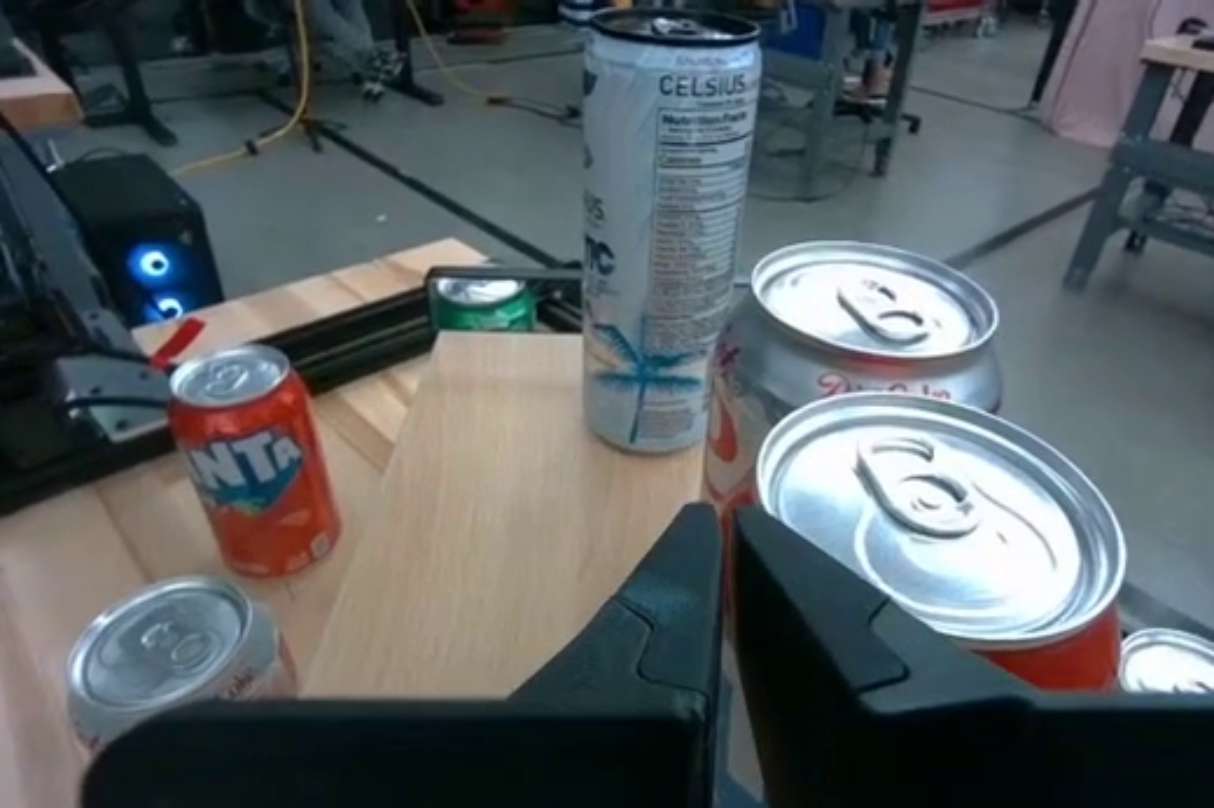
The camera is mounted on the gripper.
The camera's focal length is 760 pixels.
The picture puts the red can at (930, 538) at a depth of 0.119 m.
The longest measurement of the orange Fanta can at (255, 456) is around 0.126 m.
